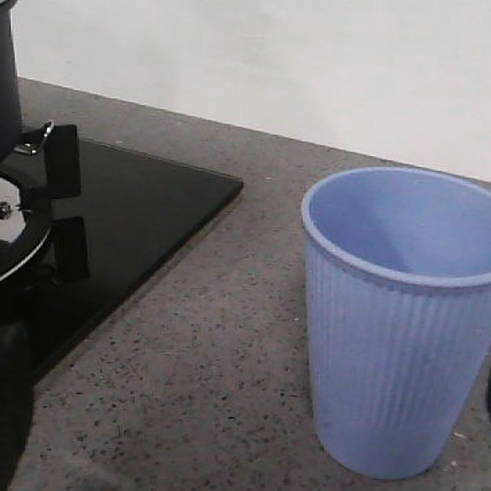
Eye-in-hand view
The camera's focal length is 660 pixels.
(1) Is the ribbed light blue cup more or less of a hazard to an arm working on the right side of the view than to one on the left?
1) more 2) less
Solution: 1)
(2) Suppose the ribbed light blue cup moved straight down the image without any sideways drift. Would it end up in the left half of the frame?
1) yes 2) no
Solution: 2)
